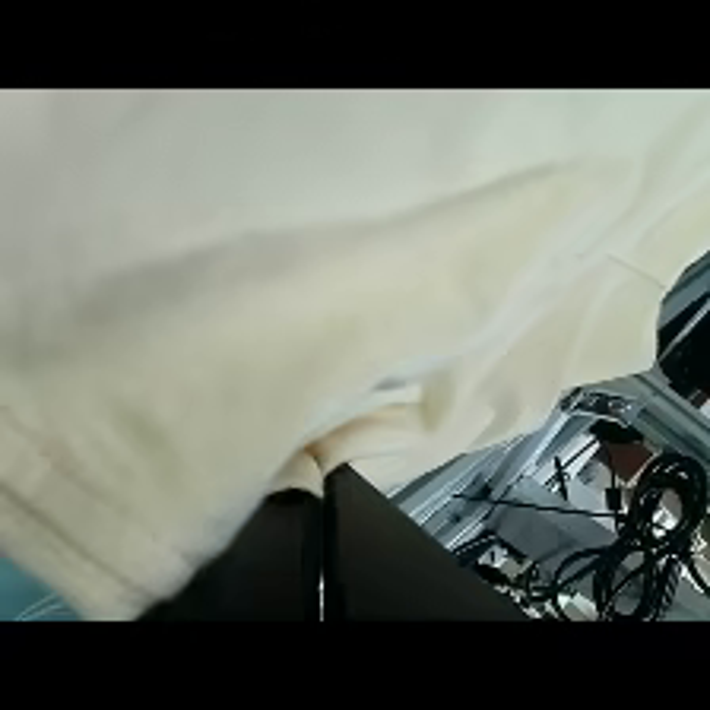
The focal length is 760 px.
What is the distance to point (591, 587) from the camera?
453 mm

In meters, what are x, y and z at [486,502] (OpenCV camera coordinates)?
(0.102, 0.089, 0.499)

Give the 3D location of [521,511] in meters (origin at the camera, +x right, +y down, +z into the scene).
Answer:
(0.125, 0.095, 0.500)

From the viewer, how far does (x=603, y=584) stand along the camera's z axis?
0.449 m

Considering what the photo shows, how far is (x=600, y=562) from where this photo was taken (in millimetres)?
453

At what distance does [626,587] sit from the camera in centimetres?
44.4

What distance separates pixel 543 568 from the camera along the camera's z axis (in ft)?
1.606

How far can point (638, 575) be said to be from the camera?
1.447 feet

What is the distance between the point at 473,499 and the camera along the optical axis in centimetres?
48.6

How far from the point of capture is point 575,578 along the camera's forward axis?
0.462 metres

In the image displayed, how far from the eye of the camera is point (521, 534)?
50.1 cm
